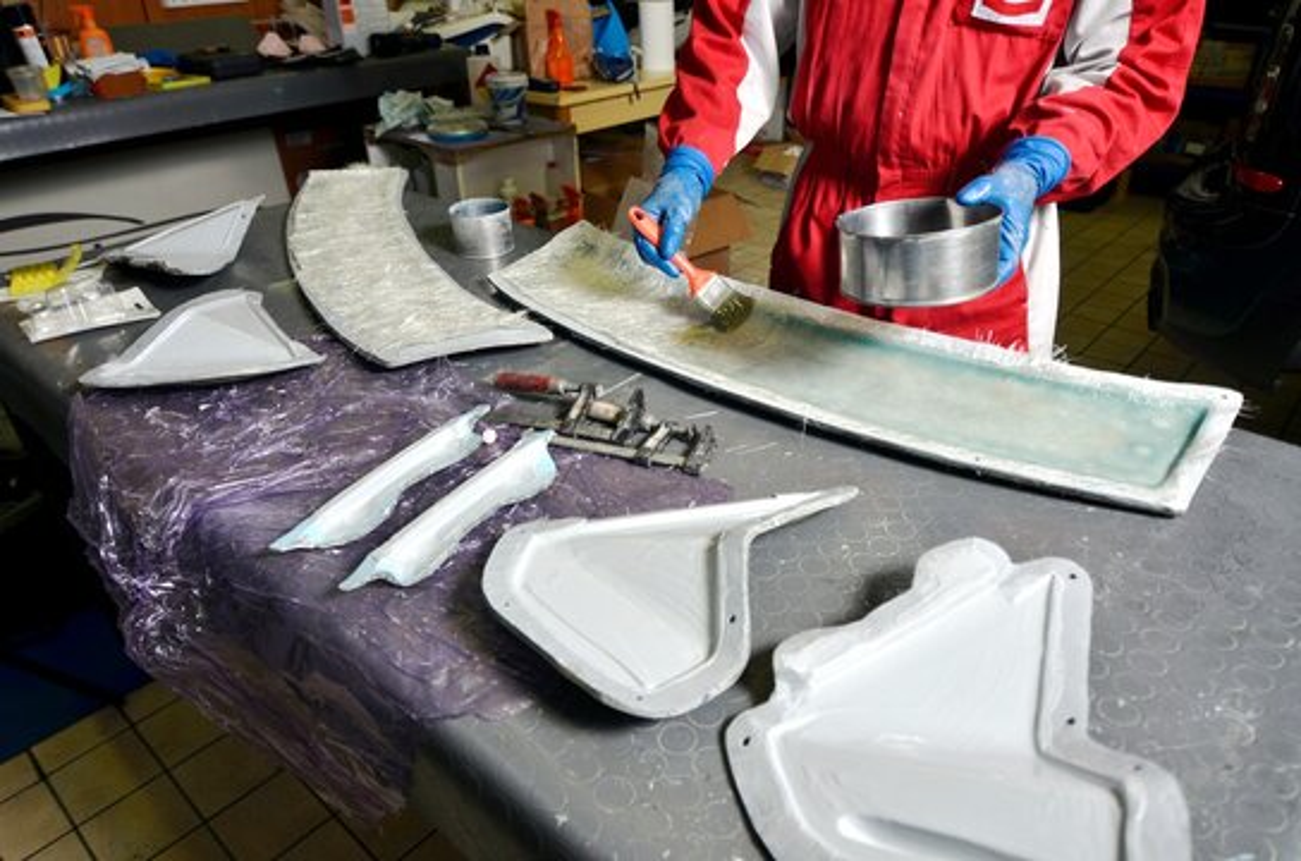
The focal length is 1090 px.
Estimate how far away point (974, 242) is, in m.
1.23
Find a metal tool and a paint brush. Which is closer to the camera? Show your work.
Metal tool: at (601, 422), depth ≈ 133.4 cm
Paint brush: at (699, 281), depth ≈ 151.4 cm
Depths: 133.4 < 151.4
Closer: metal tool
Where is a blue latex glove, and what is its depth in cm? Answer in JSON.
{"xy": [1017, 192], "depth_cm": 128.8}
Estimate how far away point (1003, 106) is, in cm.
144.0
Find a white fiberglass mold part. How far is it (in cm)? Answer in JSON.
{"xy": [893, 381], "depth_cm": 134.4}
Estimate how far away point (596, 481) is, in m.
1.23
